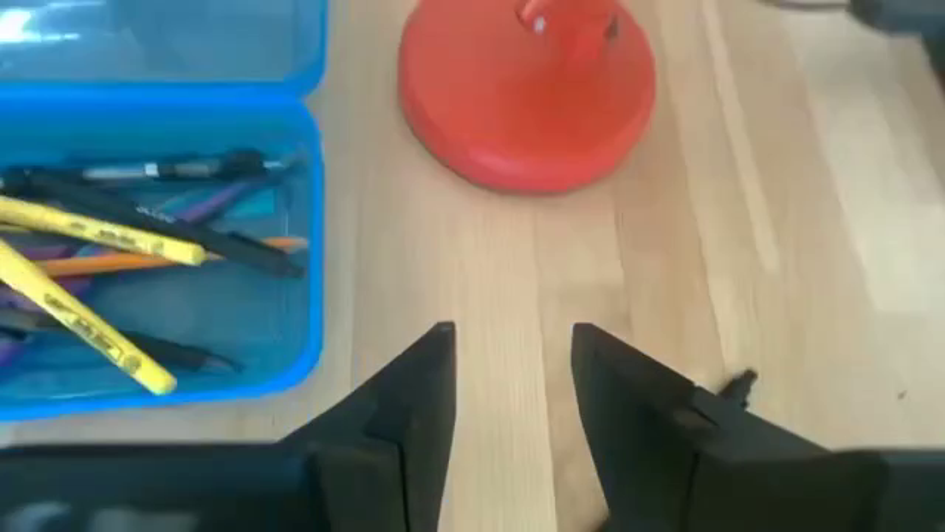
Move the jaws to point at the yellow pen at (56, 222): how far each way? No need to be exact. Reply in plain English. Centering the claw on the yellow pen at (56, 222) means moving it 19 centimeters left and 0 centimeters up.
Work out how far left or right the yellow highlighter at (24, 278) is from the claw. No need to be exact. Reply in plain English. The horizontal offset in the image from the tool tip to the yellow highlighter at (24, 278) is 19 centimeters left.
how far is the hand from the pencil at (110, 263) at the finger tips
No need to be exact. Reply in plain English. The straight-line distance between the gripper tips and the pencil at (110, 263) is 20 centimeters.
